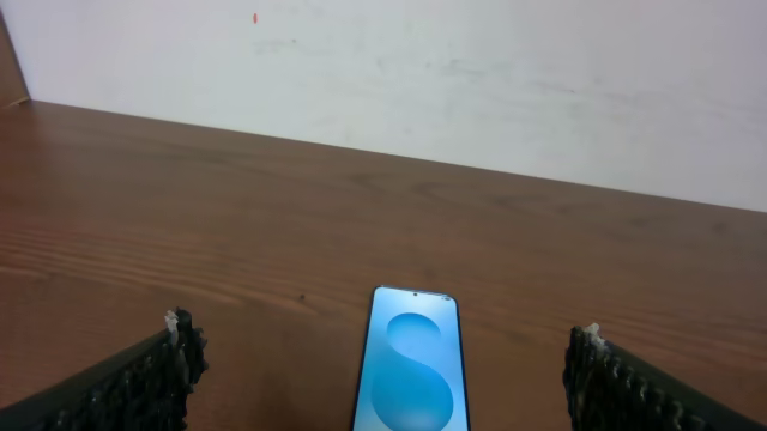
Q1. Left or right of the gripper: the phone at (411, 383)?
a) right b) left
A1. a

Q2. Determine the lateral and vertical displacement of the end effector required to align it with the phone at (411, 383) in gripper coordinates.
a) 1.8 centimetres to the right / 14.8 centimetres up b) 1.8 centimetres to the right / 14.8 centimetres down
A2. b

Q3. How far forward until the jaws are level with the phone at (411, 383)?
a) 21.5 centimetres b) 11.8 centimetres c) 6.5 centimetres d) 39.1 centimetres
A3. b

